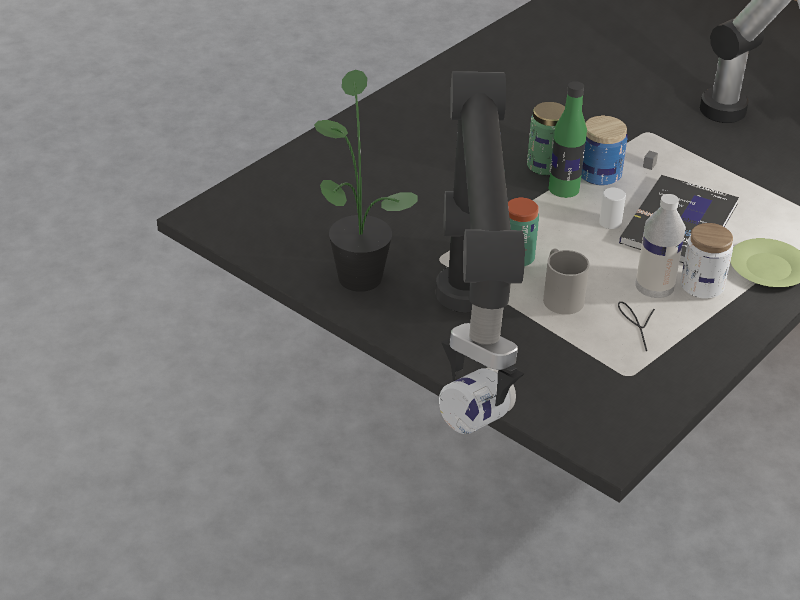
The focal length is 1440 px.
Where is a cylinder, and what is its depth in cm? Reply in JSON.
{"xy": [612, 208], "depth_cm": 266.1}
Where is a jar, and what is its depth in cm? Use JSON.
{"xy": [473, 401], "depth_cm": 210.3}
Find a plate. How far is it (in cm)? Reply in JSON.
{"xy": [767, 262], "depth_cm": 261.7}
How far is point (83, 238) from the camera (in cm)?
398.8
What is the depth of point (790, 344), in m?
3.710
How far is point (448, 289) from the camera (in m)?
2.486
